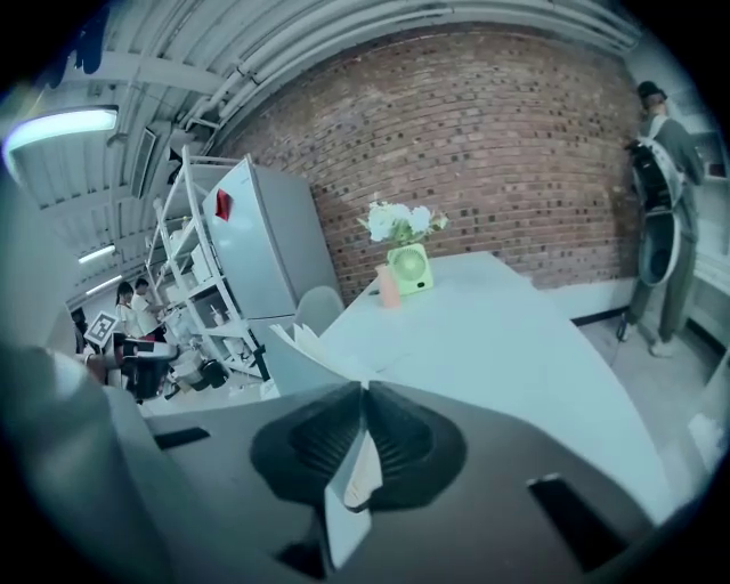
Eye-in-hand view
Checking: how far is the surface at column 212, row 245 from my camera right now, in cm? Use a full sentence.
The depth of the surface at column 212, row 245 is 91.7 cm.
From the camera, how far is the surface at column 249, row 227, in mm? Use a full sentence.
The distance from the camera to the surface at column 249, row 227 is 753 mm.
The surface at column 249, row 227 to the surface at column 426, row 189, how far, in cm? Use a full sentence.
The actual distance between the surface at column 249, row 227 and the surface at column 426, row 189 is close to 106.0 cm.
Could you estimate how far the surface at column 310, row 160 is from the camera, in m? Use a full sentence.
Along the camera's viewing axis, the surface at column 310, row 160 is 1.099 m out.
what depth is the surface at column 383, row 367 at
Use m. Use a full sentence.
The surface at column 383, row 367 is at a depth of 0.307 m.
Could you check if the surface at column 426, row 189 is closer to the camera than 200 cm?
yes
